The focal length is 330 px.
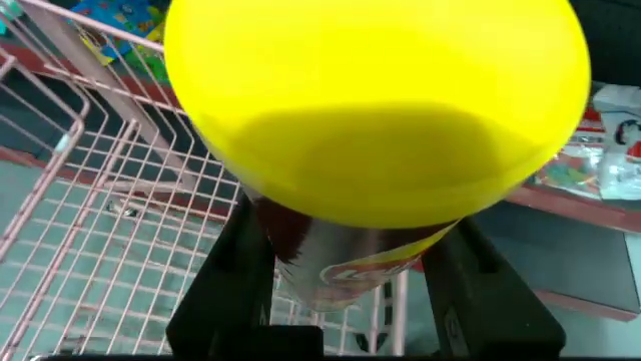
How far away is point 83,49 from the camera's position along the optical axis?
35.7 centimetres

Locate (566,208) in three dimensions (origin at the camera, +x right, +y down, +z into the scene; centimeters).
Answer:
(44.5, 3.7, 59.2)

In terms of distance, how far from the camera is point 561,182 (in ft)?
1.88

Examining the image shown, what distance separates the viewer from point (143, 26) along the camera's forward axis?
0.57 meters

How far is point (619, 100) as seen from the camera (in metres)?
0.62

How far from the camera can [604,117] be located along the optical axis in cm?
60.5

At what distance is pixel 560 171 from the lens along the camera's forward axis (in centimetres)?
57.6

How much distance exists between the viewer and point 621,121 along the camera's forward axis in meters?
0.60

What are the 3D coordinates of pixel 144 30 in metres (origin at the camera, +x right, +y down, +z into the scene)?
(-0.311, -0.276, 0.568)

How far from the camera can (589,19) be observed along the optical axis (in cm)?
59.0

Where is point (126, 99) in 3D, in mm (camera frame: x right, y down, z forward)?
(-249, -112, 415)

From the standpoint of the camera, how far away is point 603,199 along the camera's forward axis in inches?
22.75
